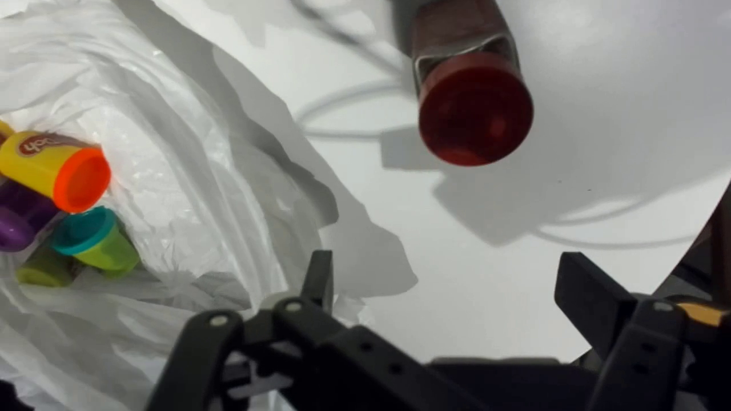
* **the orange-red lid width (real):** 4.7 cm
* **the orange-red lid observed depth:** 30.7 cm
